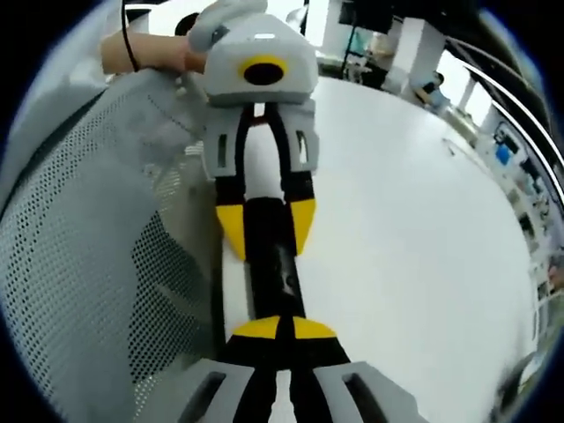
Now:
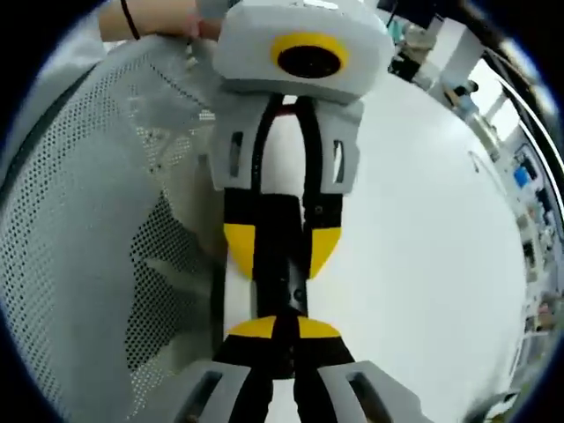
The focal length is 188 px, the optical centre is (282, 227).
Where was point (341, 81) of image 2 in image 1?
[288, 83]
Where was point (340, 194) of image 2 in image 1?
[308, 171]
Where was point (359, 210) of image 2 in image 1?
[337, 200]
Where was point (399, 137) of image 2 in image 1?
[370, 137]
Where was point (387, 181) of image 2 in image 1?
[361, 175]
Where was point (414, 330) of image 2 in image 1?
[417, 304]
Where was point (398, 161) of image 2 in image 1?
[371, 157]
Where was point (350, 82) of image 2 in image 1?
[294, 83]
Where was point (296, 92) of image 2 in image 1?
[262, 99]
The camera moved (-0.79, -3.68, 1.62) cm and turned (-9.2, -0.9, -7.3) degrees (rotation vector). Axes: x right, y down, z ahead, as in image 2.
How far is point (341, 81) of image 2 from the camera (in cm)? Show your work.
Match in image 1: (288, 83)
Lens distortion: too large to triangulate
Depth ≈ 6.1 cm
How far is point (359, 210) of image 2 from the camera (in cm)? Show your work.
Match in image 1: (337, 200)
Lens distortion: small
With the camera's turn undone = (337, 200) rotated by (9.2, 0.9, 7.3) degrees = (347, 176)
Shift in y = 176 − 210 = -34 px
Pixels from centre = 176 − 227 = -51 px
Depth = (focal length × move down − pixels from centre × move ahead) ÷ shift = (188 × (-3.68) − (-51) × 1.62) ÷ (-34) = (-691.84 − (-82.62)) ÷ (-34) = -609.22 ÷ (-34) = 17.9 cm
